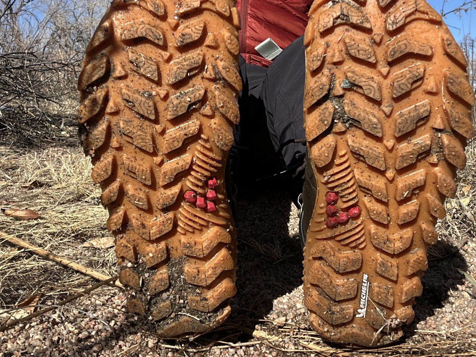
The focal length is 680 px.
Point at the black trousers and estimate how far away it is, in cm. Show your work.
Location: (273, 120)
Edge pixels: (270, 177), (287, 46)
Apparent span = sqrt((287 - 270)^2 + (177 - 46)^2) = 132 px
Actual span ≈ 23.5 cm
Distance = focal length * actual span / apparent span = 680 * 23.5 / 132 = 121.1 cm
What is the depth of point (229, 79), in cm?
90.2
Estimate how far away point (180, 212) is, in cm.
92.2
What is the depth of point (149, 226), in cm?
91.9
